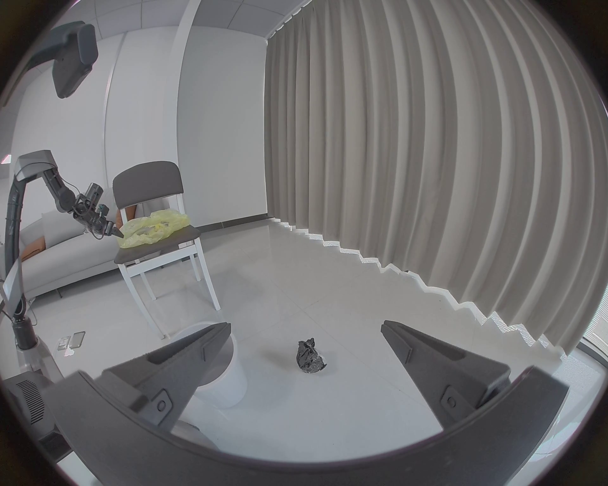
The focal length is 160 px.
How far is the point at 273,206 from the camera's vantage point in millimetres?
2343

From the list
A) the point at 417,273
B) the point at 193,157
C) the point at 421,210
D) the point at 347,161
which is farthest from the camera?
the point at 193,157

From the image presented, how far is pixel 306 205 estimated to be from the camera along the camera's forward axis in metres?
1.792

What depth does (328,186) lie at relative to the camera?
139.0 centimetres

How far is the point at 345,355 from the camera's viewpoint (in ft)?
1.885

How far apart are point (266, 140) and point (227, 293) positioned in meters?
2.054

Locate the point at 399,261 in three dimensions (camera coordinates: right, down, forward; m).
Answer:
(0.693, 0.131, 1.095)

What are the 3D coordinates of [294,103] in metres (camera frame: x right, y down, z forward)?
(-0.106, -1.510, 1.434)

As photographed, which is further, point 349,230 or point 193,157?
point 193,157

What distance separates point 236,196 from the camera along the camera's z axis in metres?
2.102

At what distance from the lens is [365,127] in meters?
1.030

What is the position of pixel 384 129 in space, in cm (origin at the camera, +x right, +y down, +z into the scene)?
(53.3, -75.7, 88.6)

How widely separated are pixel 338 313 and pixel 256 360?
449 mm

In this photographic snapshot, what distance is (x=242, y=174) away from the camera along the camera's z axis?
205.5 centimetres

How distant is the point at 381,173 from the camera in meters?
1.016

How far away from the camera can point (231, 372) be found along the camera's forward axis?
1.039ft

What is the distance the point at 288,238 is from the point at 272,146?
126.4 cm

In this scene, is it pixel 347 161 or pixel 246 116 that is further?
pixel 246 116

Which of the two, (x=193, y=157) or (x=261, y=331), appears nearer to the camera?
(x=261, y=331)

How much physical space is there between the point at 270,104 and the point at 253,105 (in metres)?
0.262

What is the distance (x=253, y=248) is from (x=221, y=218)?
920mm

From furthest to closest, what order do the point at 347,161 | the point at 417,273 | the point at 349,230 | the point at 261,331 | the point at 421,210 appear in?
1. the point at 349,230
2. the point at 347,161
3. the point at 417,273
4. the point at 421,210
5. the point at 261,331

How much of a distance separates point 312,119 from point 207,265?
1609 mm
